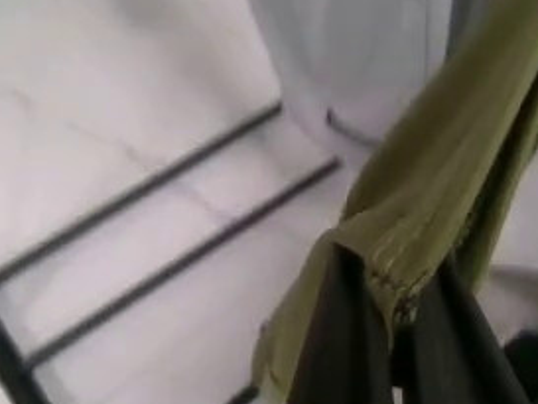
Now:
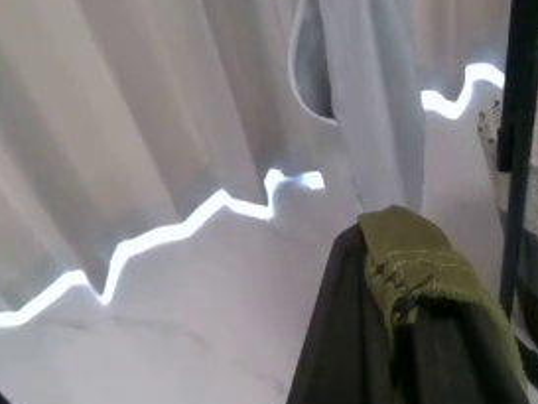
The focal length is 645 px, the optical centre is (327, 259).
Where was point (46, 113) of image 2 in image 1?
out of view
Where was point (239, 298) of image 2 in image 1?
[71, 51]
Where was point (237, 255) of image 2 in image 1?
out of view
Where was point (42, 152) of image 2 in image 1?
out of view
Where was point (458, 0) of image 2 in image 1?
out of view
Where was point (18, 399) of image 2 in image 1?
out of view
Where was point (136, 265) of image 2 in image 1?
out of view
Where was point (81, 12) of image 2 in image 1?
out of view
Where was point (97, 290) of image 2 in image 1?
out of view
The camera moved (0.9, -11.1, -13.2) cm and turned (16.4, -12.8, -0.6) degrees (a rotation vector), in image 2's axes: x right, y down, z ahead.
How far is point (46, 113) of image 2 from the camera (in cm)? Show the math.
In image 1: out of view, so can't triangulate
Depth by eye ≈ 121.8 cm
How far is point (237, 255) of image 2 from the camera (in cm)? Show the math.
In image 1: out of view, so can't triangulate
Depth by eye ≈ 145.7 cm
